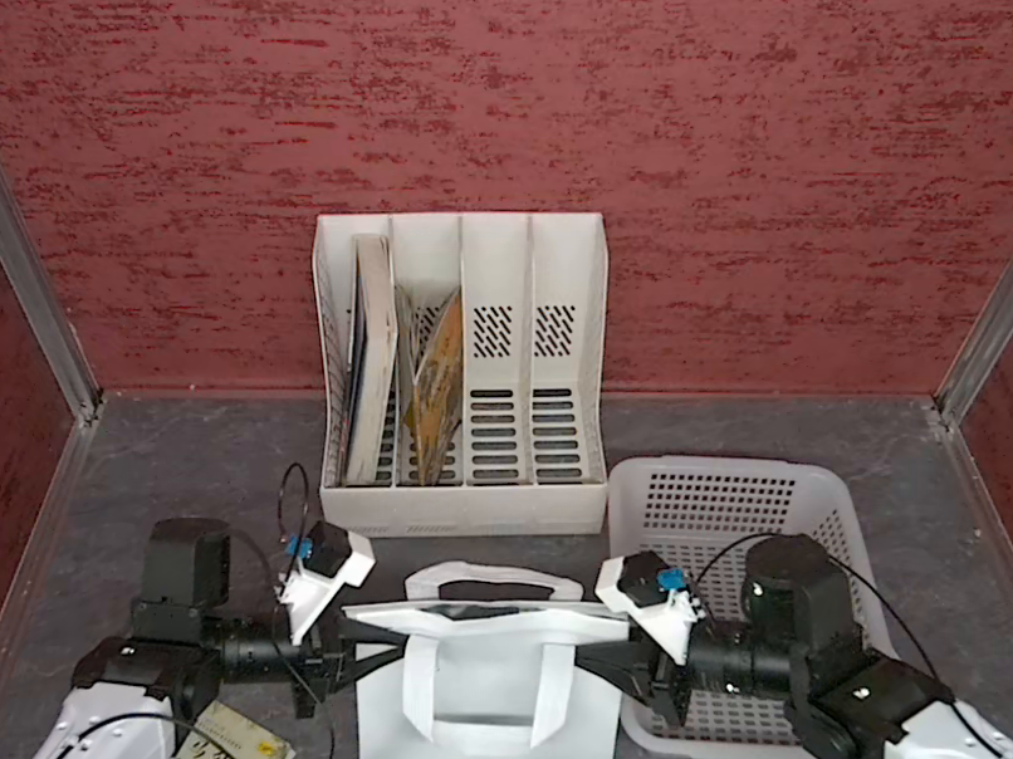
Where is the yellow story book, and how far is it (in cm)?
(431, 337), 96.7 cm
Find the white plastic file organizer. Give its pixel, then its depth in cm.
(451, 352), 104.1 cm
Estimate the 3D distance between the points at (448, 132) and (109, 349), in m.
0.556
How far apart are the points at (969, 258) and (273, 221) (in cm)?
83.4
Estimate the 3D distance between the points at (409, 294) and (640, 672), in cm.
51.2
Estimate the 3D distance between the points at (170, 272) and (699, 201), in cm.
63.9
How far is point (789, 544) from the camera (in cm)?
65.5
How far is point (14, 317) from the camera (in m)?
1.105
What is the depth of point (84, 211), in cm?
105.2
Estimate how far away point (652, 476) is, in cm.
103.7
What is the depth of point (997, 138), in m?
0.984
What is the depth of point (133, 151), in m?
0.992
